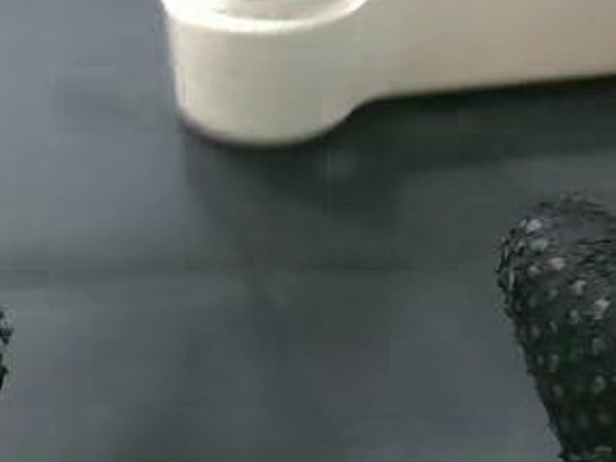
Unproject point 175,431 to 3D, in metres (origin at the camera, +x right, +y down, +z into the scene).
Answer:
(-0.023, 0.035, 0.150)

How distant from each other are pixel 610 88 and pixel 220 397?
6.04 inches

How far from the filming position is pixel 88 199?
20.8 cm

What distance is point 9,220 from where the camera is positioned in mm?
201

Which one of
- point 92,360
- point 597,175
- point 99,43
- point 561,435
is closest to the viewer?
point 561,435

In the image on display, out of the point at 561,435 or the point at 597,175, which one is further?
the point at 597,175

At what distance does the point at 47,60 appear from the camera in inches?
10.70

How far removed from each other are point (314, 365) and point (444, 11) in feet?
0.371

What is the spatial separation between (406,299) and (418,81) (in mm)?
87

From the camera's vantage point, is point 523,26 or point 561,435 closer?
point 561,435

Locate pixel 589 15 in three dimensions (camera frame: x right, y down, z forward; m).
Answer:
(0.074, -0.058, 0.244)

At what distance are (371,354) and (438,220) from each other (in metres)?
0.047

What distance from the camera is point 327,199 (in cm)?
20.8

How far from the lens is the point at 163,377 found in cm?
16.0

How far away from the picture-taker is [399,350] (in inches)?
6.60

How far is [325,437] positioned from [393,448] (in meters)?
0.012

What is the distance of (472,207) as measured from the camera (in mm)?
206

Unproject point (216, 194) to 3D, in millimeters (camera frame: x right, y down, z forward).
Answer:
(-23, -9, 209)

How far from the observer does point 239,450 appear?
0.148 m

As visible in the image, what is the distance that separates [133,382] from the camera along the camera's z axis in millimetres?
159

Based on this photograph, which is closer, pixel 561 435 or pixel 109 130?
pixel 561 435

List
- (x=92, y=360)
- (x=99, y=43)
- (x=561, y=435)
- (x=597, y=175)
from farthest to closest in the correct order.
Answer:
1. (x=99, y=43)
2. (x=597, y=175)
3. (x=92, y=360)
4. (x=561, y=435)
